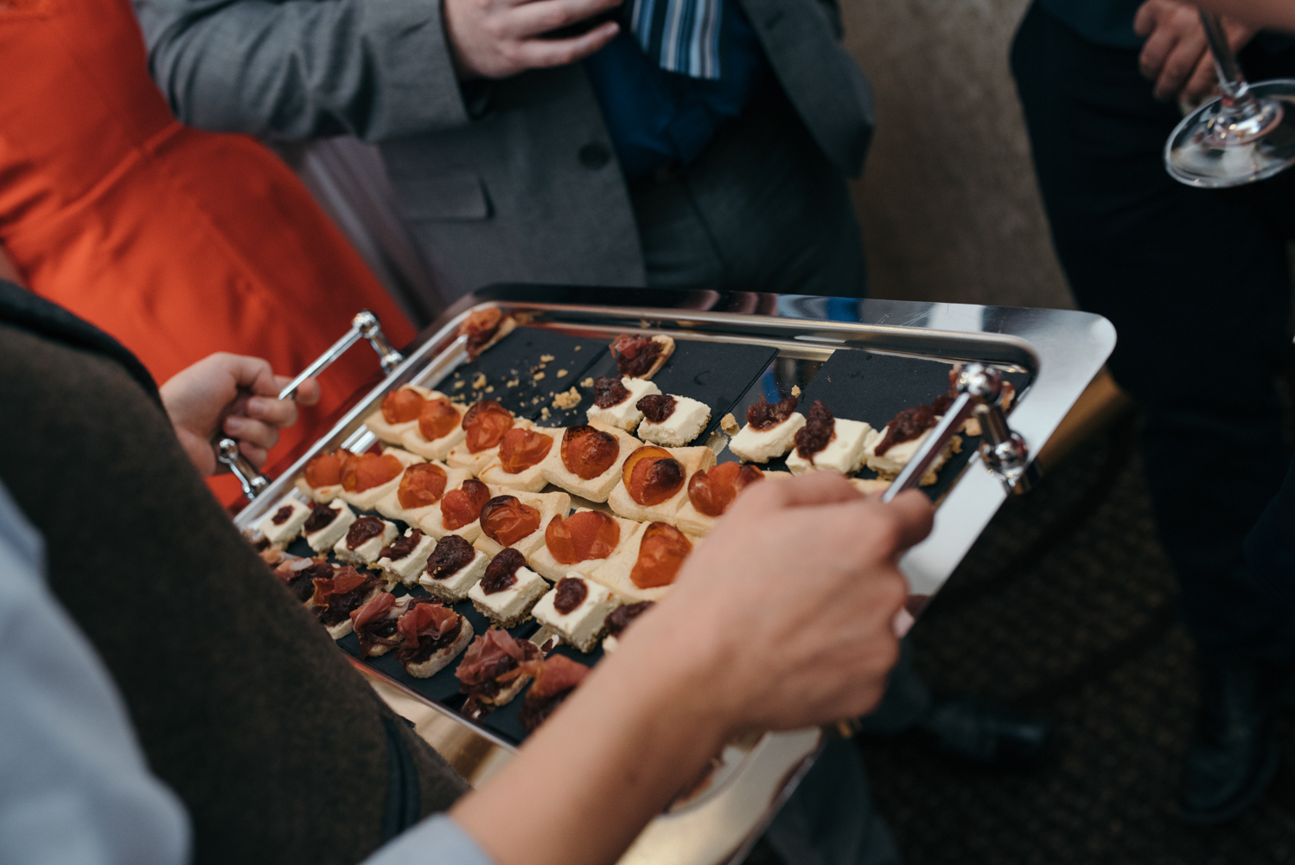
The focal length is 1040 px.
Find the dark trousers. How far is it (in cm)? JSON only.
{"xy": [754, 214], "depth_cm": 134.9}
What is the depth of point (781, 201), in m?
1.37
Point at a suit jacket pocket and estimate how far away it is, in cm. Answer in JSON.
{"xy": [443, 198], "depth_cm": 131.4}
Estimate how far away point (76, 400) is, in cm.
52.6
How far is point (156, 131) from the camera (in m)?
1.30
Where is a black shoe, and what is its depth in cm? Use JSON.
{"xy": [1232, 741], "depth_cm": 122.9}
